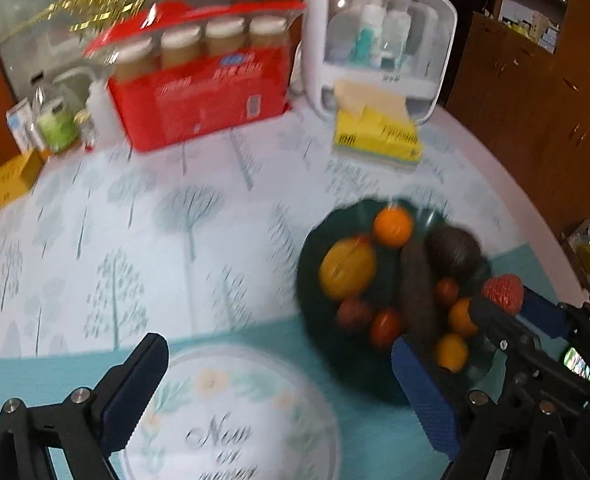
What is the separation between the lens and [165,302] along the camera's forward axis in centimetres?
26.3

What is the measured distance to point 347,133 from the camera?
14.89 inches

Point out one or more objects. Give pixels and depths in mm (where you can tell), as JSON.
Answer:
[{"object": "yellow box", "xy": [6, 182]}, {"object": "yellow tissue pack", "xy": [375, 136], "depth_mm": 374}, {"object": "dark green bowl", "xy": [315, 269], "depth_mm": 273}, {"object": "red strawberry", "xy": [503, 293]}, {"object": "yellow mango", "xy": [347, 267], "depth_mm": 242}, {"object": "white flowered plate", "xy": [233, 453], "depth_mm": 184}]

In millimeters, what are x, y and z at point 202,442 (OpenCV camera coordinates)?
(-77, 172, 187)

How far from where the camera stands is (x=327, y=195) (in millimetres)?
362

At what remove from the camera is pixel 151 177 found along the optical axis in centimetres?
37.4

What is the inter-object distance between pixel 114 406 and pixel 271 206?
0.987 ft

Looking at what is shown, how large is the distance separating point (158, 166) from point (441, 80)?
0.517 m

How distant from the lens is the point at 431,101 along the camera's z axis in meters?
0.456

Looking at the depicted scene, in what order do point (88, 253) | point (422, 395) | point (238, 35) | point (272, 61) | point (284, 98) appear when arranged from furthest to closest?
1. point (284, 98)
2. point (272, 61)
3. point (238, 35)
4. point (88, 253)
5. point (422, 395)

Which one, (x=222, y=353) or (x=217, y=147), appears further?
(x=217, y=147)

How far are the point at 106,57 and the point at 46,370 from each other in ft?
1.307

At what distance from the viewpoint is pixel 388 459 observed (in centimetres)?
18.3

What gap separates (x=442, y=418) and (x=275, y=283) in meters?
0.229

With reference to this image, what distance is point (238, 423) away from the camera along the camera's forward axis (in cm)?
20.0

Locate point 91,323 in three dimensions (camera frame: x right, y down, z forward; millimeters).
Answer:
(-220, 87, 238)

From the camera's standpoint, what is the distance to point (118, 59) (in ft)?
0.853

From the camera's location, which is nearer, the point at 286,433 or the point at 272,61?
the point at 286,433
